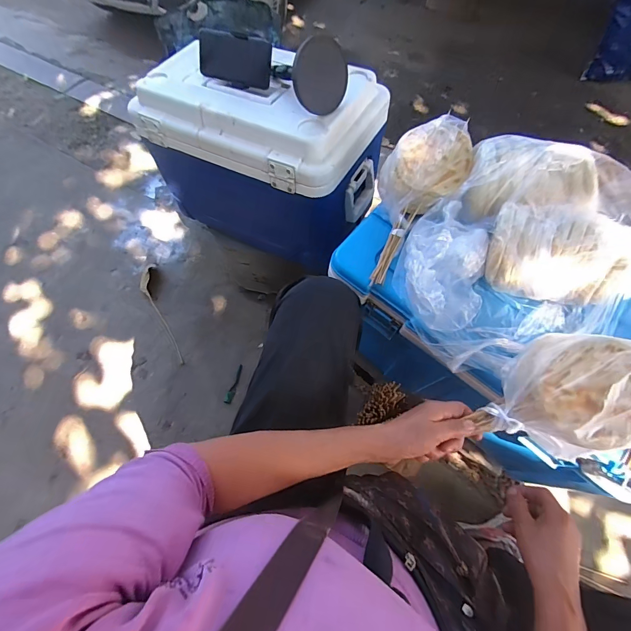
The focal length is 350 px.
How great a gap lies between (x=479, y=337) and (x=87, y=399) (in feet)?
3.311

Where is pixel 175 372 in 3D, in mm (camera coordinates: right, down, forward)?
(-393, 159, 996)

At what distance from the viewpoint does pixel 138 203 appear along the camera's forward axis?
4.313 feet

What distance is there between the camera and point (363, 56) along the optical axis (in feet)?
6.006

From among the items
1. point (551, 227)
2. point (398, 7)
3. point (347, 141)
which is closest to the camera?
point (551, 227)

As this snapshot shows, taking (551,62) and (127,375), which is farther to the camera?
(551,62)

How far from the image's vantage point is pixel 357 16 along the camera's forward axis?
6.089 ft

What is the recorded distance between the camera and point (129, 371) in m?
1.003

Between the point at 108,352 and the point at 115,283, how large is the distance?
0.783 ft

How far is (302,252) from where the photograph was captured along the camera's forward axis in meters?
0.856

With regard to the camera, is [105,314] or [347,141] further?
[105,314]

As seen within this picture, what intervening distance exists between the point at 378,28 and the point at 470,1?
1.459 feet

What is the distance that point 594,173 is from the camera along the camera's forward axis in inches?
19.67

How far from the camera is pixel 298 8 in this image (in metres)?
1.876

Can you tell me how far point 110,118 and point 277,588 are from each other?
1.920 m

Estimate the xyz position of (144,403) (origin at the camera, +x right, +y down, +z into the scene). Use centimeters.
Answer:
(-46.3, 24.0, 95.9)

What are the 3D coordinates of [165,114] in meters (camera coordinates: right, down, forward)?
(-0.304, -0.406, 0.715)

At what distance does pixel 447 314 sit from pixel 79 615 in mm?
487

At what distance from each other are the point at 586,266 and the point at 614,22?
1598mm

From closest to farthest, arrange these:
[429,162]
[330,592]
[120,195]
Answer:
[330,592] < [429,162] < [120,195]

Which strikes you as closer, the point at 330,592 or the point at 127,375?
the point at 330,592

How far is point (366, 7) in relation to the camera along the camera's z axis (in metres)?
1.817

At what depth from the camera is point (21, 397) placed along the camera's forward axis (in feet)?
3.275
